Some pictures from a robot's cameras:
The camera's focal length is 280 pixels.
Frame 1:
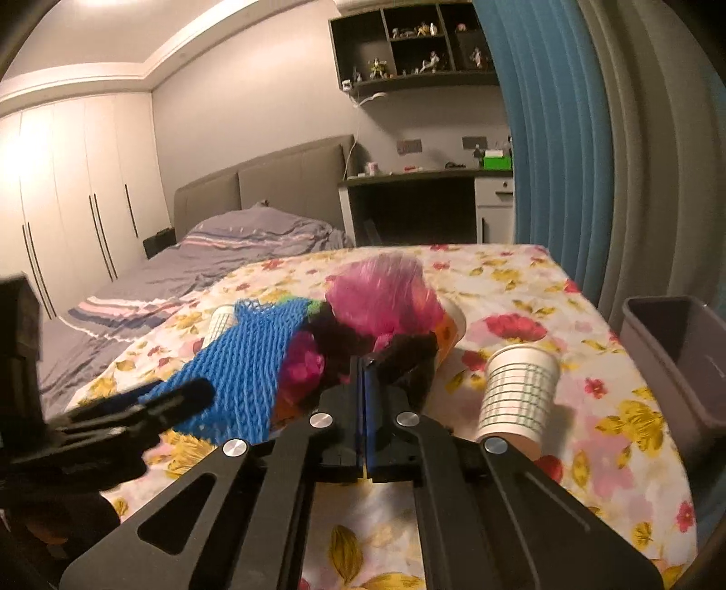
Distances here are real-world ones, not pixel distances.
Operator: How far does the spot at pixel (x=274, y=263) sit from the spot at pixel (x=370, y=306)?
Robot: Around 23.3 in, point to point.
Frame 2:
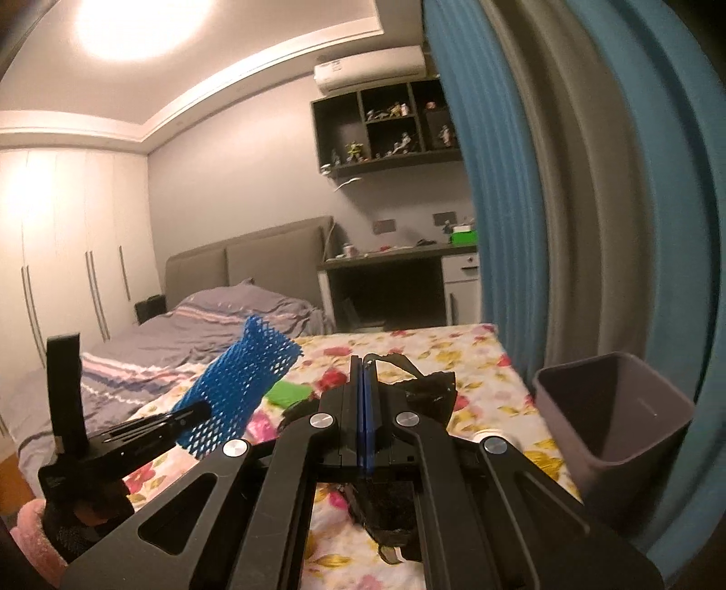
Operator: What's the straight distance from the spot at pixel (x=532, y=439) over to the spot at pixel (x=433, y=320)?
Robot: Just about 57.3 in.
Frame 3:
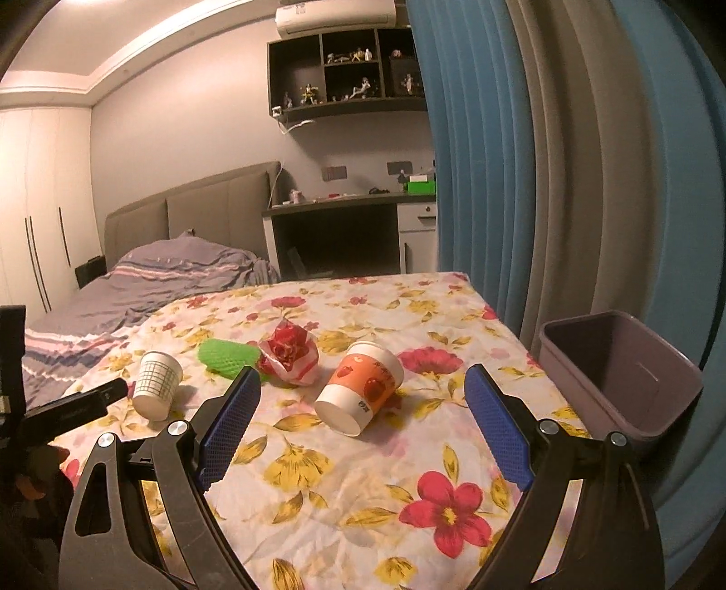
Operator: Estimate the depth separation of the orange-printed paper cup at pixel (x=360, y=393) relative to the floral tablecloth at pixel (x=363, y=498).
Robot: The orange-printed paper cup at pixel (x=360, y=393) is 2.3 in farther back.
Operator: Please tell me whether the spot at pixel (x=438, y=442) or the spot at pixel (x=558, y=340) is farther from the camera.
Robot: That would be the spot at pixel (x=558, y=340).
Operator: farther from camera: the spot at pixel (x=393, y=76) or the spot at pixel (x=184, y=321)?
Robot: The spot at pixel (x=393, y=76) is more distant.
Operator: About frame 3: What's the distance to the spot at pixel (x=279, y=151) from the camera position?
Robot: The depth is 69.9 in.
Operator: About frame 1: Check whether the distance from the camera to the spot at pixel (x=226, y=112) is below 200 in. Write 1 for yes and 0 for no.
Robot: 1
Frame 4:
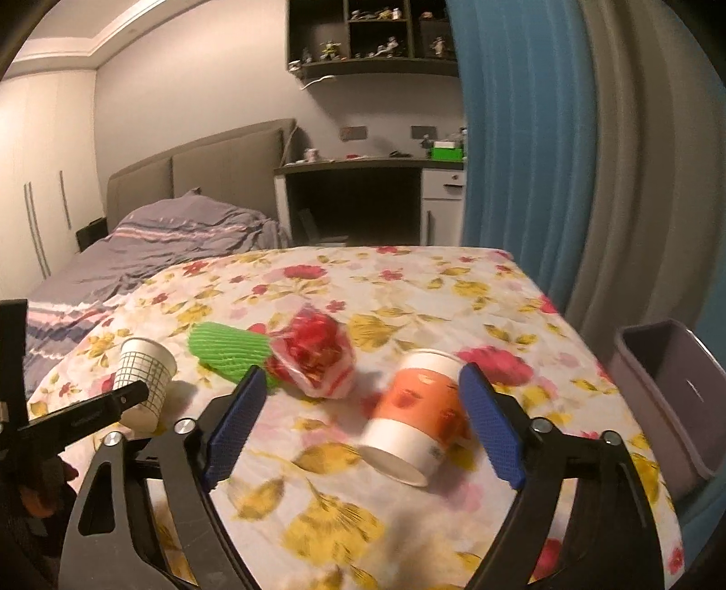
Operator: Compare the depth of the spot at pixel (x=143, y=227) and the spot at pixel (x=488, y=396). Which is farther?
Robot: The more distant is the spot at pixel (x=143, y=227).
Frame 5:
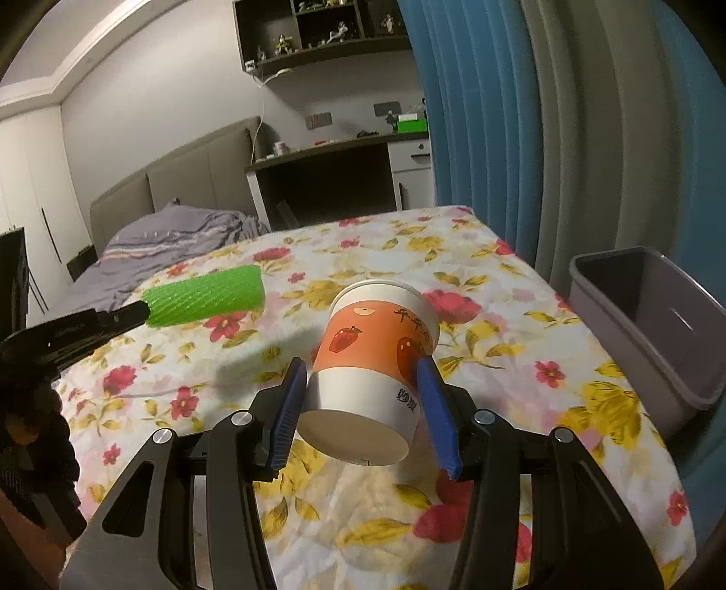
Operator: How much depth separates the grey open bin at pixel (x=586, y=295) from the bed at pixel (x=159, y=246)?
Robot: Approximately 42.7 in.
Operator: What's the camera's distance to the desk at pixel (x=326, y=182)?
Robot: The depth is 60.0 in.
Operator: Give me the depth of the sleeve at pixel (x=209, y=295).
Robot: It's 8.9 in away.
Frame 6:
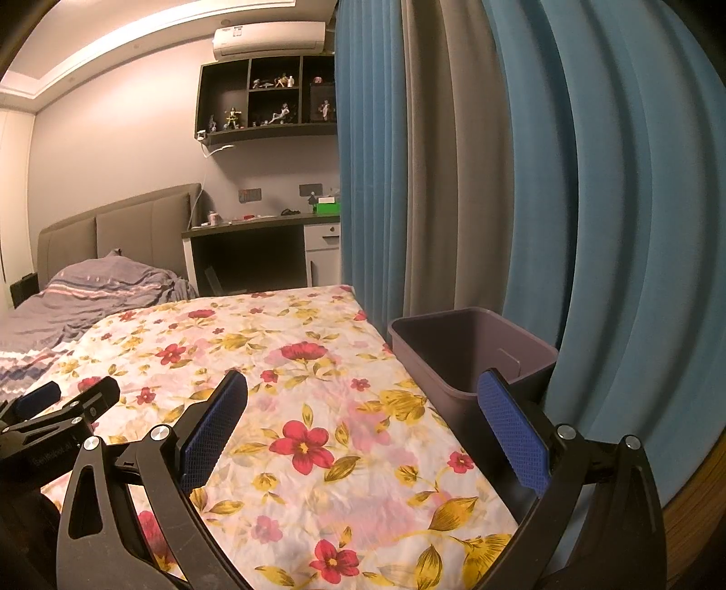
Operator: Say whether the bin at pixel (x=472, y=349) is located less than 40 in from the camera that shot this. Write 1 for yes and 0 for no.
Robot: 1
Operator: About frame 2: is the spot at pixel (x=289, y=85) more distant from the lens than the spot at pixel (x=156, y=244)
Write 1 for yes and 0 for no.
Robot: 0
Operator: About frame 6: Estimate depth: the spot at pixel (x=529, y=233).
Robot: Approximately 16.0 in.
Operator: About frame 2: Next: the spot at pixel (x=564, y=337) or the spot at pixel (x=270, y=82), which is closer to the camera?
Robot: The spot at pixel (x=564, y=337), by the look of it.
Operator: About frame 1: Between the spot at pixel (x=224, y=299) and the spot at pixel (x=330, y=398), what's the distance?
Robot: It's about 21.3 in.
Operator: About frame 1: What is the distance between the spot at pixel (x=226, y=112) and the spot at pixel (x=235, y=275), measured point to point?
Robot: Looks like 84.5 in.
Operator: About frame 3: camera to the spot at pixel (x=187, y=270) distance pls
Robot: It's 56.4 in away.
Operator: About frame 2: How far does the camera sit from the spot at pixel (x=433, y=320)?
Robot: Close to 67.9 in.
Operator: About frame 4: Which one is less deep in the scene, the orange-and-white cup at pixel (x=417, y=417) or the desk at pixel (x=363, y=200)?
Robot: The orange-and-white cup sits closer.
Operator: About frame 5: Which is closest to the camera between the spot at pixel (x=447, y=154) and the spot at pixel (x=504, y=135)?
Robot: The spot at pixel (x=504, y=135) is nearer the lens.
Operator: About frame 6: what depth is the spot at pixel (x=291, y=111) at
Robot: It's roughly 63.0 in from the lens.
